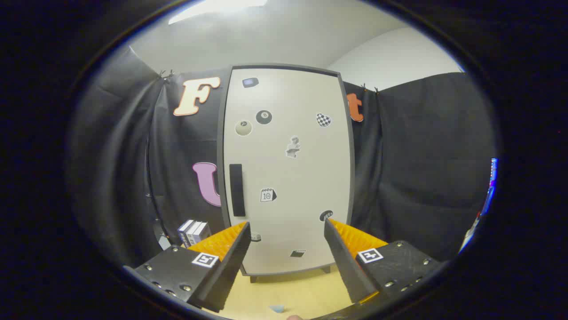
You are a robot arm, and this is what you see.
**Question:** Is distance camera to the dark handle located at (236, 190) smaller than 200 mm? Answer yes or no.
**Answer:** No

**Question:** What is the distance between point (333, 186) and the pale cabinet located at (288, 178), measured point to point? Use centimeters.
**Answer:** Estimated: 13.4 cm.

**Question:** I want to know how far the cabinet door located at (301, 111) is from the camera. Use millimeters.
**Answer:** Somewhere near 366 mm.

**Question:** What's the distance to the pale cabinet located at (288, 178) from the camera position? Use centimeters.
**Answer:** The camera is 36.8 cm from the pale cabinet located at (288, 178).

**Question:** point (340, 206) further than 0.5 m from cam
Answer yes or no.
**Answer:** No

